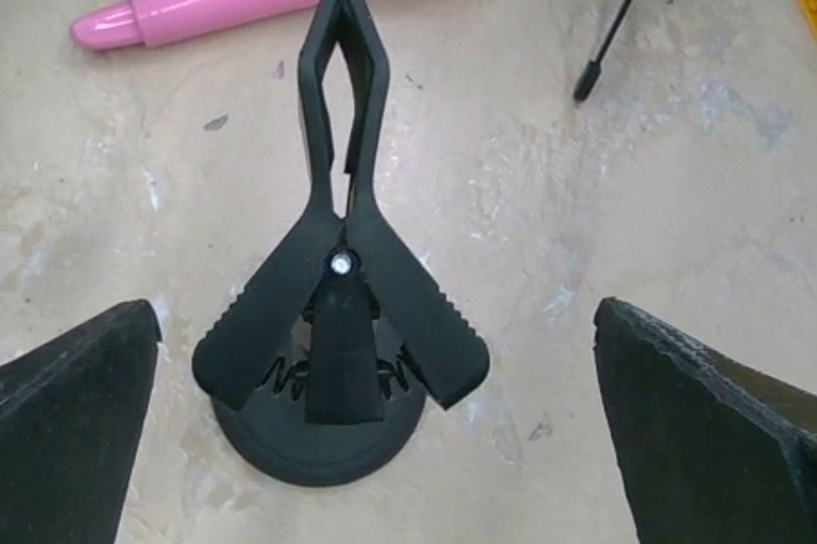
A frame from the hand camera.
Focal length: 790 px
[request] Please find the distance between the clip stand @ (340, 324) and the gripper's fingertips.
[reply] Around 14 millimetres.
